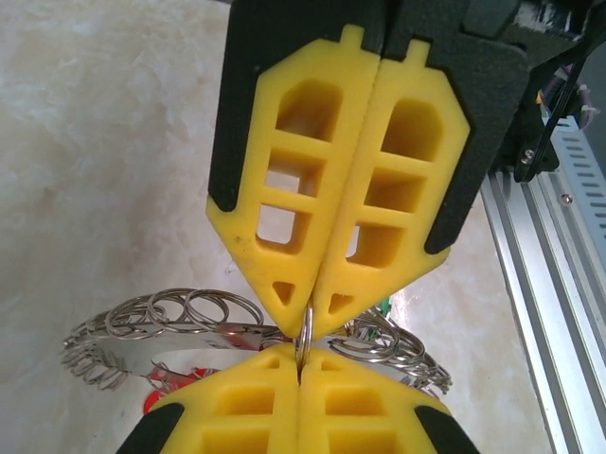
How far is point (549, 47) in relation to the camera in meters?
0.091

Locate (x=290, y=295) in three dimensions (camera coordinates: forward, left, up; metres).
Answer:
(0.081, 0.001, -0.014)

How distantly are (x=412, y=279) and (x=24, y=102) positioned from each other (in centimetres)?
37.7

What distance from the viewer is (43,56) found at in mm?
347

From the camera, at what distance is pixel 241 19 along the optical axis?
2.38 inches

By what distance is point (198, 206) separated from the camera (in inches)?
11.57

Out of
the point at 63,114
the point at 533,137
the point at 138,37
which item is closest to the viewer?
the point at 63,114

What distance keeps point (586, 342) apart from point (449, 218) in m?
0.289

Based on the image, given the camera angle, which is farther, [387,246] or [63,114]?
[63,114]

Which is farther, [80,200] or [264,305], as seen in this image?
[80,200]

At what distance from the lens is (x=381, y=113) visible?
6.6 cm

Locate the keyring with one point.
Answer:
(180, 333)

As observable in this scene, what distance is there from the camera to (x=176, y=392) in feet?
0.223

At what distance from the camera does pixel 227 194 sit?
7.1 cm

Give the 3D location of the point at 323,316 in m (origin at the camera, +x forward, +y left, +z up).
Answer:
(0.082, -0.006, -0.019)

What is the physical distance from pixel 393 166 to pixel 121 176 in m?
0.280

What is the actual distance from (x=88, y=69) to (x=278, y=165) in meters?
0.358

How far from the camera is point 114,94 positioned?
336 millimetres
